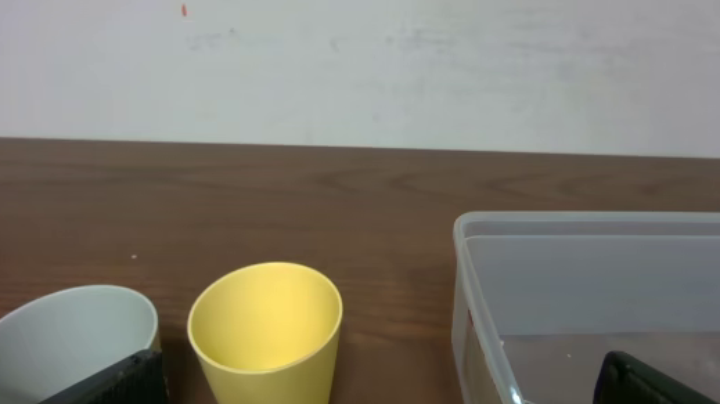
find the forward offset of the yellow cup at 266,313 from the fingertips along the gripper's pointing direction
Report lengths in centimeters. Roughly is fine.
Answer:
14
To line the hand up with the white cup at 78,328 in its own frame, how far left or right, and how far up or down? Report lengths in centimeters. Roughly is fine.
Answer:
left by 16, down by 9
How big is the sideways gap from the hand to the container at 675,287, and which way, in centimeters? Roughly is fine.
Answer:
right by 21
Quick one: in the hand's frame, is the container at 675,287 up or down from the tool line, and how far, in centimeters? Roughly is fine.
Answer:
down by 11
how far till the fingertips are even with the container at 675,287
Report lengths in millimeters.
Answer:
192
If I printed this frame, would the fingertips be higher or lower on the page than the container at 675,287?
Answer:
lower
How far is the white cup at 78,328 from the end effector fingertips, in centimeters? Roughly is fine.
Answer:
21
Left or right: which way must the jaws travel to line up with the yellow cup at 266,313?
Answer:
left
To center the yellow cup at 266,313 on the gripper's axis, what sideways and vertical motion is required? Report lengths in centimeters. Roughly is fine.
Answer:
left by 6, down by 9
